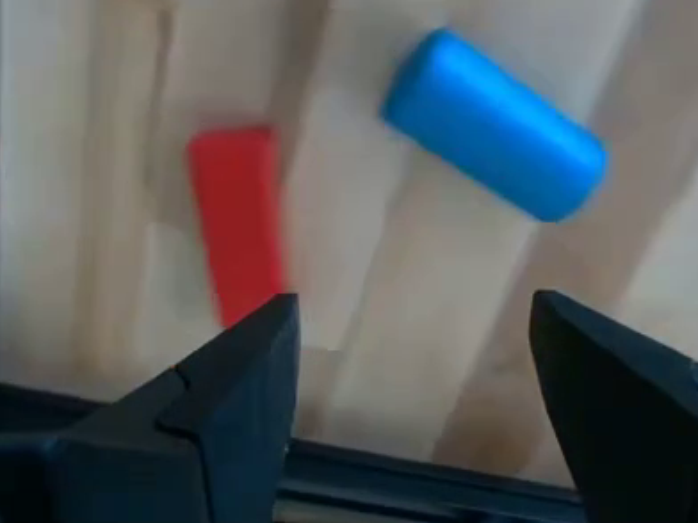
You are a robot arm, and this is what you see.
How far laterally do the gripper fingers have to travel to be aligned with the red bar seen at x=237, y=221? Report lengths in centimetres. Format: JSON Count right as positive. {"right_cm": -5.4}
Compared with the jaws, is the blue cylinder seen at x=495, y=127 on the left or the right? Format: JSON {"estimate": "right"}
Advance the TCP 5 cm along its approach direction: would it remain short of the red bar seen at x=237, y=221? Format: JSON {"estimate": true}
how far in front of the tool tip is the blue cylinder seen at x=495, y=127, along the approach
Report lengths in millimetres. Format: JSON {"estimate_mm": 68}
